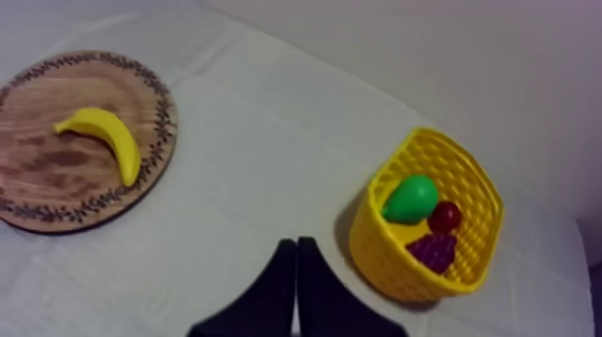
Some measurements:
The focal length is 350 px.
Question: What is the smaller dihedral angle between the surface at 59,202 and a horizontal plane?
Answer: 9°.

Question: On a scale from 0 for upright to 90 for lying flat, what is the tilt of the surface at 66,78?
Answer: 79°.

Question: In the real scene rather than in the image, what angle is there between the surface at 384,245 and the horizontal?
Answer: 82°.

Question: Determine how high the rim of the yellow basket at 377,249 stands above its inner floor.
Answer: 10cm.

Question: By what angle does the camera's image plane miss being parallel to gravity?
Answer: 51°.

